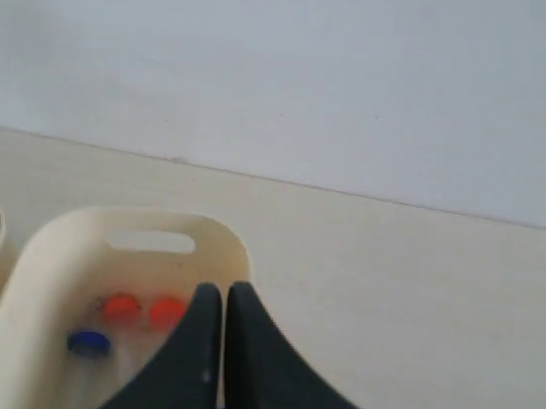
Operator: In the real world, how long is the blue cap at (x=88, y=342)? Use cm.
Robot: about 3.9 centimeters
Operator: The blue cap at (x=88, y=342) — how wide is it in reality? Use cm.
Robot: about 2.7 centimeters
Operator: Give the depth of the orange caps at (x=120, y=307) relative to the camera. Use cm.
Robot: about 48.1 centimeters
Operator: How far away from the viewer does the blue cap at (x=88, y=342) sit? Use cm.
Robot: about 45.0 centimeters
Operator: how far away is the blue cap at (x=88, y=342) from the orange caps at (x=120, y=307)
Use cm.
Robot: about 4.5 centimeters
